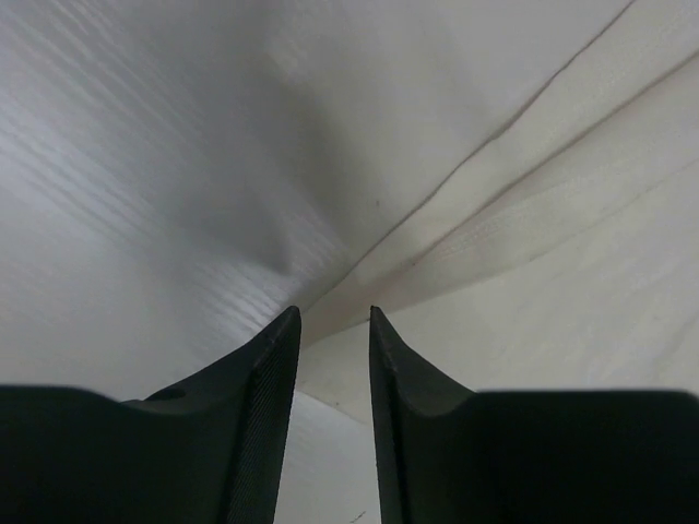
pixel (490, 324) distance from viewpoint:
20.4 centimetres
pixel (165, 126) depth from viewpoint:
12.6 centimetres
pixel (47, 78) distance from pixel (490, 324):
19.0 centimetres
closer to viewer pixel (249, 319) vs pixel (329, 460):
pixel (249, 319)
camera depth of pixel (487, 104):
14.9 centimetres
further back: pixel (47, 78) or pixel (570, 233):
pixel (570, 233)
